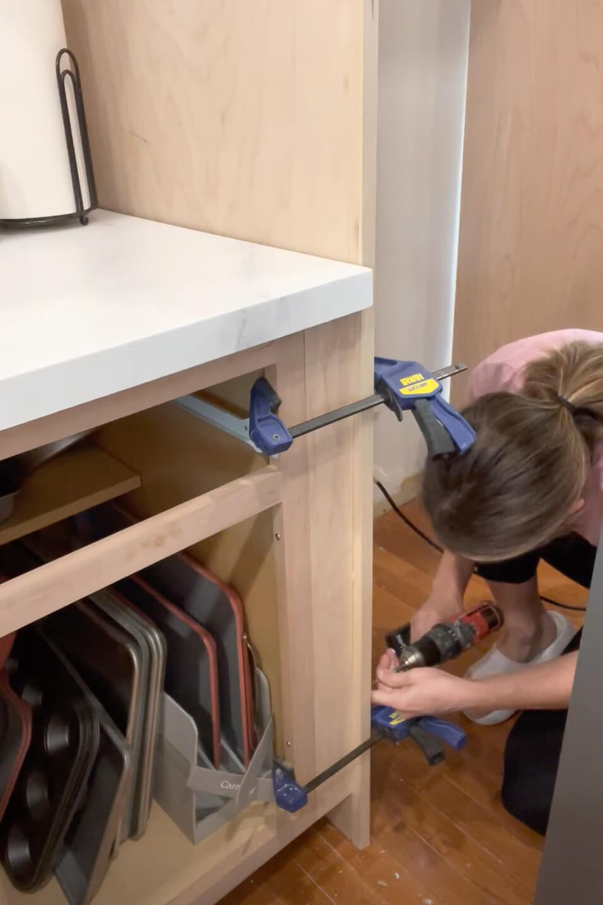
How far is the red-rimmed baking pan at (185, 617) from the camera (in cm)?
90.2
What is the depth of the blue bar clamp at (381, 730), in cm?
87.8
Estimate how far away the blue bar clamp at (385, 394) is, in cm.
67.3
